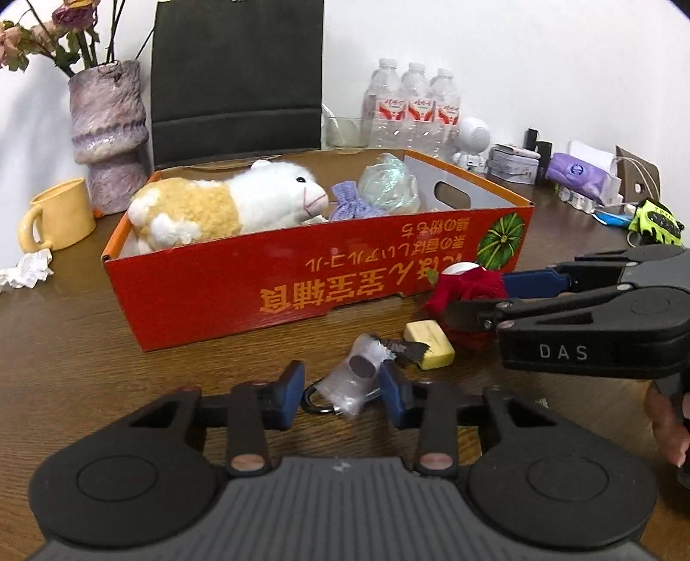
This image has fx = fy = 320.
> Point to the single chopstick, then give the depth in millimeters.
This image doesn't seem to have a single chopstick in it.
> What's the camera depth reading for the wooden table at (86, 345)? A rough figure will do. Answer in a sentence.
The wooden table at (86, 345) has a depth from the camera of 179 millimetres.
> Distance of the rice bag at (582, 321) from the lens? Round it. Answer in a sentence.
I can't answer that: there isn't a rice bag in the photo.
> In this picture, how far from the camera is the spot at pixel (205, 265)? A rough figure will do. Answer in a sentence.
The picture puts the spot at pixel (205, 265) at a depth of 162 millimetres.
